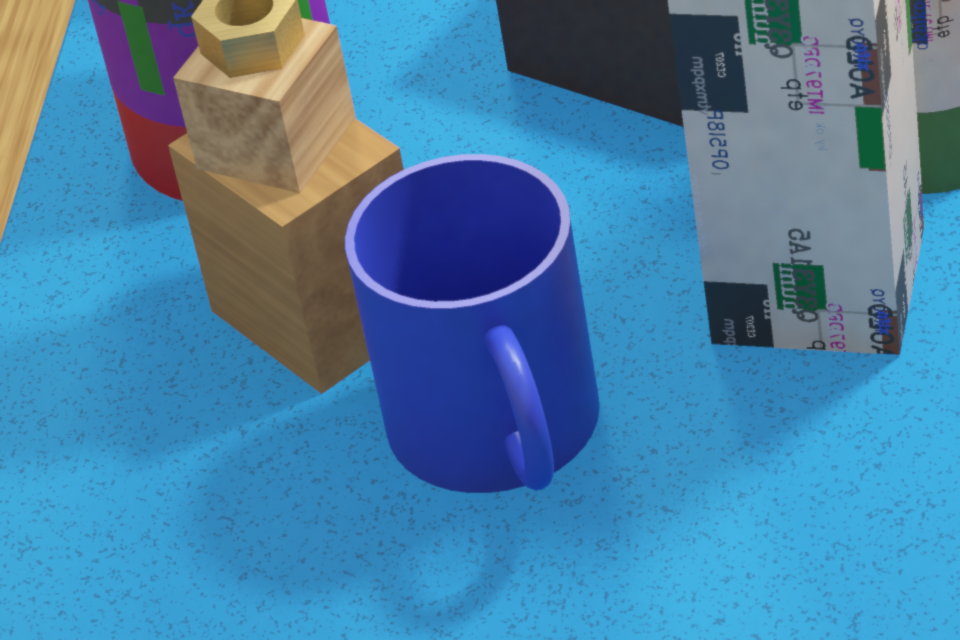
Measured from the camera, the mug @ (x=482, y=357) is 1.17 m away.
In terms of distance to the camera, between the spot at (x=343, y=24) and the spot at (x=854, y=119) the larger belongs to the spot at (x=343, y=24).
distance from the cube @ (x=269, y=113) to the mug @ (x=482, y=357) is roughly 0.11 m
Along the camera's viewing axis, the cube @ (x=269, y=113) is 1.20 m out.
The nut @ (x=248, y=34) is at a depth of 1.19 m.
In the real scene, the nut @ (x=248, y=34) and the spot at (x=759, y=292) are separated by 0.20 m, point to point.
